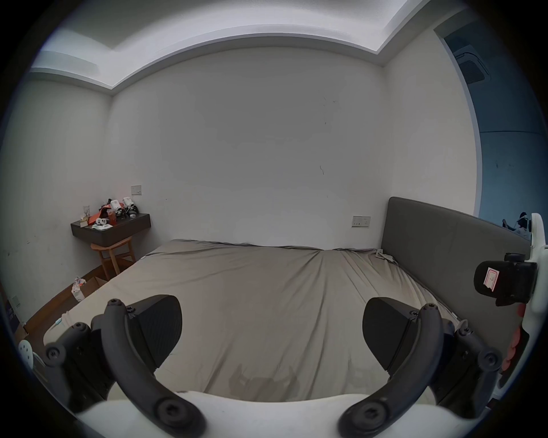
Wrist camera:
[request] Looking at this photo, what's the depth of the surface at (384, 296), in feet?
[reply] 2.3ft
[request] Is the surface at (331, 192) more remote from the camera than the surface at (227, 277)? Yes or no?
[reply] Yes
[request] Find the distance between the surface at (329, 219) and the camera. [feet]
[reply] 4.3ft
